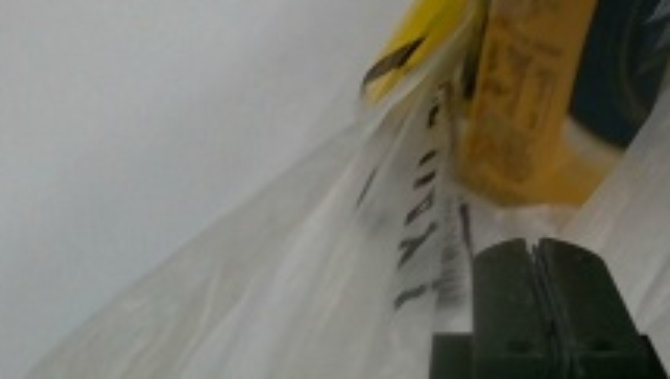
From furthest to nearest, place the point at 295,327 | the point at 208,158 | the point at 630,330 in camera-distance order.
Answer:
the point at 208,158 → the point at 295,327 → the point at 630,330

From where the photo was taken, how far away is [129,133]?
240 mm

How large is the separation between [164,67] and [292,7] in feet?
0.175

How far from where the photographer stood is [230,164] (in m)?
0.228

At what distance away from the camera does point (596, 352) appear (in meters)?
0.074

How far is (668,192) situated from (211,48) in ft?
0.548

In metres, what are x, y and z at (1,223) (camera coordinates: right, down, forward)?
(-0.096, 0.011, 0.220)

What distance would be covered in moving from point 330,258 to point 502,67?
0.076 meters

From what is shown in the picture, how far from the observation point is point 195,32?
26.8cm

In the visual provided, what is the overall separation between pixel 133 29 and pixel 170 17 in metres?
0.014

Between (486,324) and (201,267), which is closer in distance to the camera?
(486,324)

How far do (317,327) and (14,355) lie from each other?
7.9 centimetres

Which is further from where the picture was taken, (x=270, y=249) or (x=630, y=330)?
(x=270, y=249)

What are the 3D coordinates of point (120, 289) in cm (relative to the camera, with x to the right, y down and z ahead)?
(-5.9, 2.9, 20.3)

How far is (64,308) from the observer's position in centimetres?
20.1

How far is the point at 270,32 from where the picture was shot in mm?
266

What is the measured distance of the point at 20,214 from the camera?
222 mm

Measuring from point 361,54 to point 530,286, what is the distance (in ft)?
0.567

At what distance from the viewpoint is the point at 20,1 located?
0.285 meters

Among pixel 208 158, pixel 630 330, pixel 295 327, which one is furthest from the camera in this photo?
pixel 208 158

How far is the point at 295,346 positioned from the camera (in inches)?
7.27

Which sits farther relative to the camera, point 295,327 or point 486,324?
point 295,327

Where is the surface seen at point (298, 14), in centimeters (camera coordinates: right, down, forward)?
(-1.2, -6.6, 27.2)
